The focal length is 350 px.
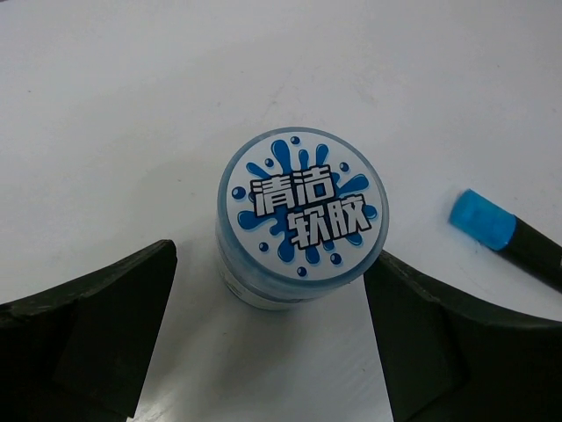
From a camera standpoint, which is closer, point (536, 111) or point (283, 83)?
point (283, 83)

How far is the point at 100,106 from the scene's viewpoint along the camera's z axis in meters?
0.199

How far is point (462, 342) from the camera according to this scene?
0.221 feet

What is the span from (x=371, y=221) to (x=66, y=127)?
174 millimetres

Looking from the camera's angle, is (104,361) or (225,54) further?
(225,54)

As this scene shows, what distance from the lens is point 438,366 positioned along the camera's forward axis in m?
0.078

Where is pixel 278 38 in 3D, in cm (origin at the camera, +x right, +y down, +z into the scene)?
(-0.2, -12.5, 24.4)

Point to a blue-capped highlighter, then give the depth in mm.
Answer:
[505, 238], 200 mm

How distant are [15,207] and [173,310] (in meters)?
0.095

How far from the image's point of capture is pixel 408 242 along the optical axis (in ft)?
0.669

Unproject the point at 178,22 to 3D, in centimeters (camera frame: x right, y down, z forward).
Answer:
(-6.9, -13.0, 23.2)

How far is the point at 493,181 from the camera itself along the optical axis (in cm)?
23.2

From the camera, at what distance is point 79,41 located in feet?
0.694

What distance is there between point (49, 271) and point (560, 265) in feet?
0.912

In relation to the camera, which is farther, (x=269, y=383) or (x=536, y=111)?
(x=536, y=111)

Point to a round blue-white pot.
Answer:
(300, 215)

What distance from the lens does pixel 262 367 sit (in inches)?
6.52

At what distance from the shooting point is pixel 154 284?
0.423 ft

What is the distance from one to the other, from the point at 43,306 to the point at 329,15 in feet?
0.880
